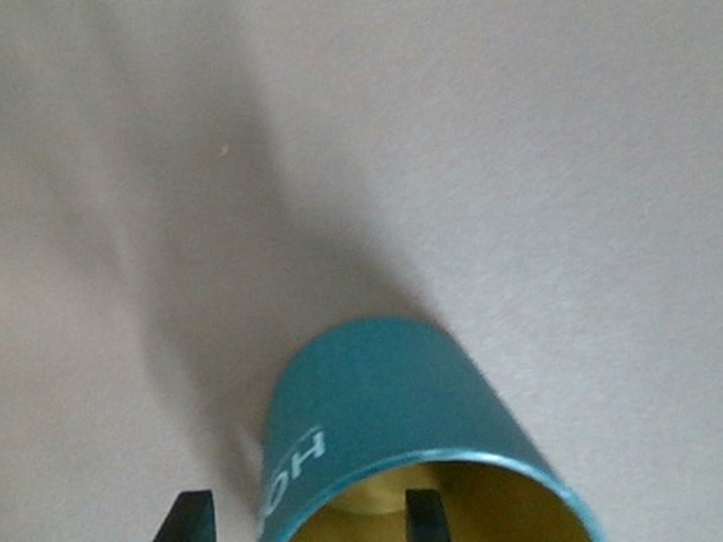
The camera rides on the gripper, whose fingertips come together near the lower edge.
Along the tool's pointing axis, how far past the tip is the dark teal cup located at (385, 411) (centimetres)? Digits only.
1.1
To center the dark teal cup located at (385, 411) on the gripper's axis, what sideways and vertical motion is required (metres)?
0.017 to the right, then 0.023 up
